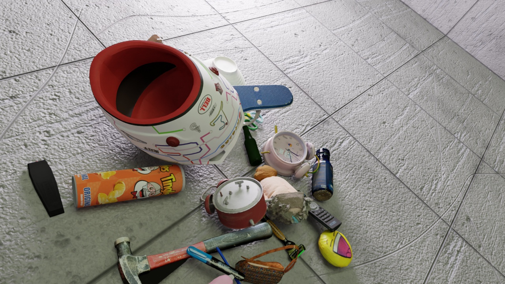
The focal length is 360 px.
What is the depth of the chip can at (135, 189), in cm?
73.7
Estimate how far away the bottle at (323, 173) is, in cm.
98.6
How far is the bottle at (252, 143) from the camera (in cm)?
96.4
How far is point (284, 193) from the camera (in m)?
0.822
